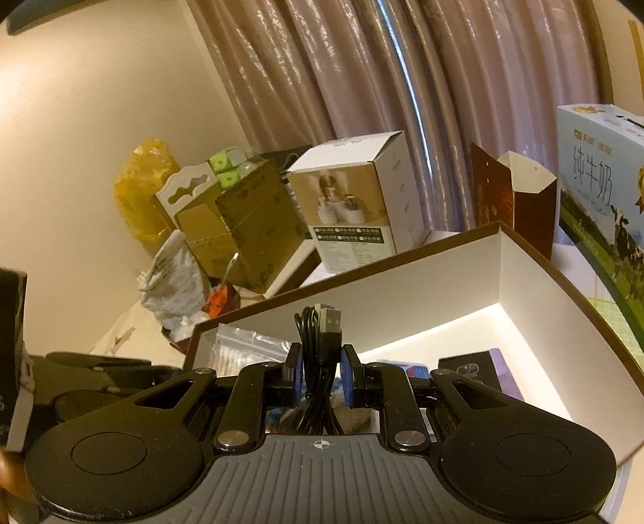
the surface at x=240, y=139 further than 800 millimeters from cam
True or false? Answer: true
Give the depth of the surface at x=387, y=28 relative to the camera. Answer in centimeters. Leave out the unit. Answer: 82.4
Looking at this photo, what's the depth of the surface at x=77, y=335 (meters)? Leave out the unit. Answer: 1.108
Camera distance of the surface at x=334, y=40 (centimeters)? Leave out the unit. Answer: 97.4
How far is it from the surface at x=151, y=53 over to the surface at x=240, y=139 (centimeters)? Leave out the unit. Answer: 80.4
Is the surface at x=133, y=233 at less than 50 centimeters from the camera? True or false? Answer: false
